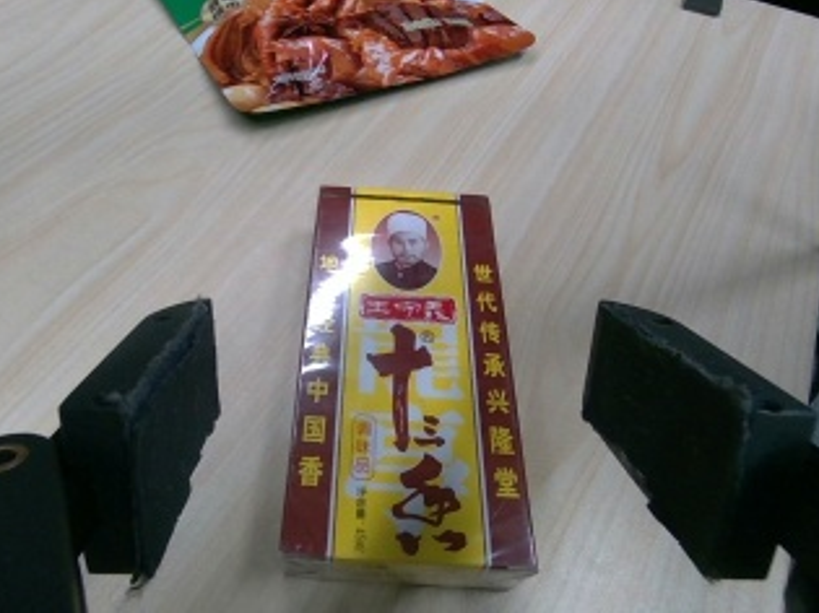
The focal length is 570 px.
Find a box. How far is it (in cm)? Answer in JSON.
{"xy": [404, 489], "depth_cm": 13.2}
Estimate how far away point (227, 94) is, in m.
0.246
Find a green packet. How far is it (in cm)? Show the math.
Pixel: (295, 48)
Endpoints: (196, 51), (516, 51)
Size in the image = 516 - 196 = 320 px
True size ≈ 15.9 cm
Depth = focal length · true size / size in the image = 570 · 15.9 / 320 = 28.3 cm
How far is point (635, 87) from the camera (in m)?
0.280
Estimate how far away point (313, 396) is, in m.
0.145
